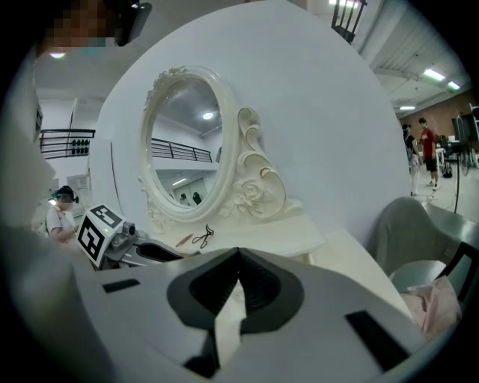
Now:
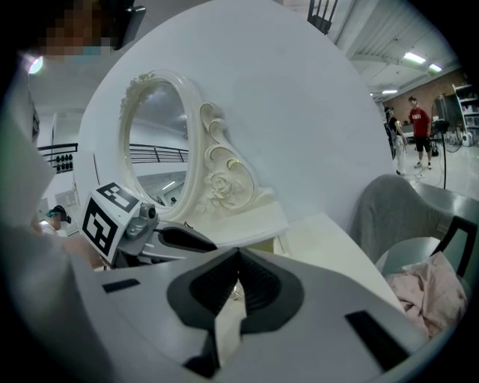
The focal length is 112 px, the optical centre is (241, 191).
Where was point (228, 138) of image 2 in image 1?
[262, 146]
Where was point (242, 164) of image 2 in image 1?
[276, 174]
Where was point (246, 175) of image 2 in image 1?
[279, 185]
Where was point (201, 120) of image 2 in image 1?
[238, 124]
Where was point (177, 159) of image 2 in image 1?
[191, 157]
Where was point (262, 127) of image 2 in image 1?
[297, 139]
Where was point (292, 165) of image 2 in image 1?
[322, 180]
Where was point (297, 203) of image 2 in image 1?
[322, 218]
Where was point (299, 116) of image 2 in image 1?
[333, 132]
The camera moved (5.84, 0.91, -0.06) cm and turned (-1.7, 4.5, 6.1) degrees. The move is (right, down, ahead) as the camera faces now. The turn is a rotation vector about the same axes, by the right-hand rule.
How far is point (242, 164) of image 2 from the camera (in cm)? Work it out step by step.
Same point in image 1: (276, 174)
Lens distortion: small
Without the rotation = (276, 174) rotated by (1.7, -4.5, -6.1) degrees = (265, 168)
Parallax in x = 265 - 242 = 23 px
Pixels from centre = 265 - 241 = 24 px
Depth = (focal length × move right - pixels from centre × move ahead) / parallax = (112 × 5.84 - 24 × (-0.06)) / 23 = (654.08 - (-1.44)) / 23 = 655.52 / 23 = 28.5 cm
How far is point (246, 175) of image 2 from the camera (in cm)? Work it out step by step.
Same point in image 1: (279, 185)
Lens distortion: small
Without the rotation = (279, 185) rotated by (1.7, -4.5, -6.1) degrees = (269, 178)
Parallax in x = 269 - 246 = 23 px
Pixels from centre = 269 - 241 = 28 px
Depth = (focal length × move right - pixels from centre × move ahead) / parallax = (112 × 5.84 - 28 × (-0.06)) / 23 = (654.08 - (-1.68)) / 23 = 655.76 / 23 = 28.5 cm
